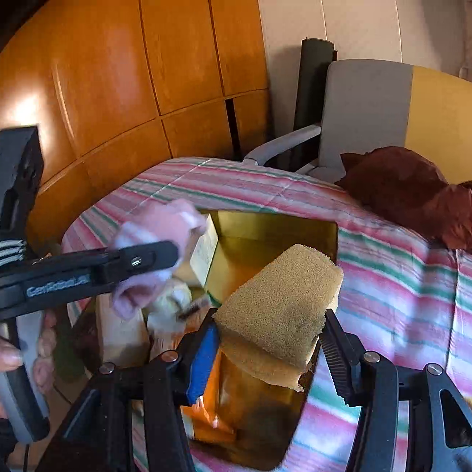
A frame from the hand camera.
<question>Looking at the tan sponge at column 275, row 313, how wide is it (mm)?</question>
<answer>47</answer>
